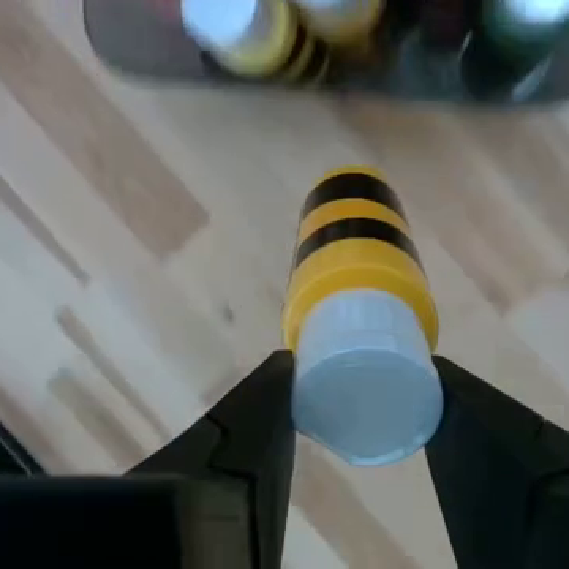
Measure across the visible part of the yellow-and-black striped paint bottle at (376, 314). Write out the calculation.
Actual size ≈ 3.1 cm
Opposite edges: (284, 321), (435, 311)
Size in the image = sqrt((435 - 284)^2 + (321 - 311)^2) = 151 px
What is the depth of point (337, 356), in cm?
8.5
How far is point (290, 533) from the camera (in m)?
0.335
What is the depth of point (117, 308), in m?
0.325
